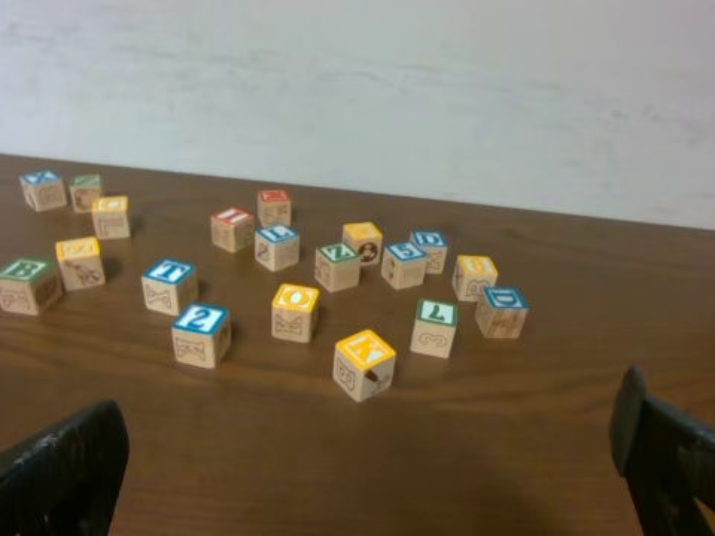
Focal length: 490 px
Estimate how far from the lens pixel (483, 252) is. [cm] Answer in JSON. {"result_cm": 50.9}
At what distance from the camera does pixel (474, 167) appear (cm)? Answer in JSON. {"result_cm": 59.6}
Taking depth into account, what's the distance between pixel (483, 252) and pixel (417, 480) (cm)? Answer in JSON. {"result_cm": 29.0}
